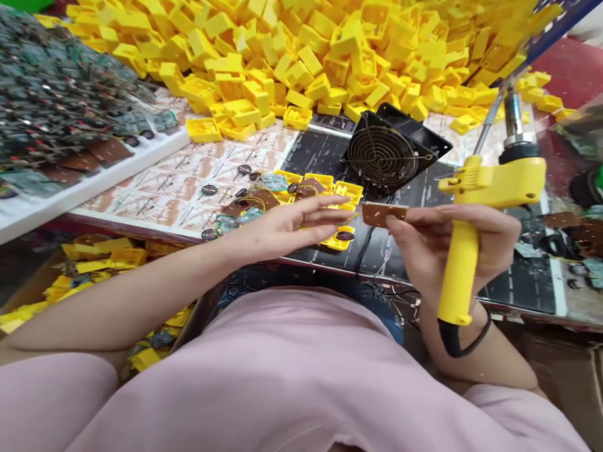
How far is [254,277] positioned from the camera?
0.43 meters

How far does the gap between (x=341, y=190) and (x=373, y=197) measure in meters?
0.06

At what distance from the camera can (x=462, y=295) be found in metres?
0.12

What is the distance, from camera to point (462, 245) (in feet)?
0.41

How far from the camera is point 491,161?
374mm

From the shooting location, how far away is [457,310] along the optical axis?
0.12 m

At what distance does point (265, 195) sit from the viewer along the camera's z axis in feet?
0.90

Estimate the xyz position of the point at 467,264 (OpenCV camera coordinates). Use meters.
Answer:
(0.111, 0.034, 0.122)

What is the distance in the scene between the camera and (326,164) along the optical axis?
0.34 metres

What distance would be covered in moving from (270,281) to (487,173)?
0.41 metres

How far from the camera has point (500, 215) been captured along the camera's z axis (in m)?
0.11

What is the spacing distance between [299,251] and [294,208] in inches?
4.78

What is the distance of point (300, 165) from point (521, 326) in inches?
38.39

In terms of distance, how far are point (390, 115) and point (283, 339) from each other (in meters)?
0.36

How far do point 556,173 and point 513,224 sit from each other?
51.2 centimetres

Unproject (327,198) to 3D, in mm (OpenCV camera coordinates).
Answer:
(26, -37, 198)

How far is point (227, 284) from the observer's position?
452mm

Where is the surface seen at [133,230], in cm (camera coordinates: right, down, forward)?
(-22.5, 0.7, 29.1)
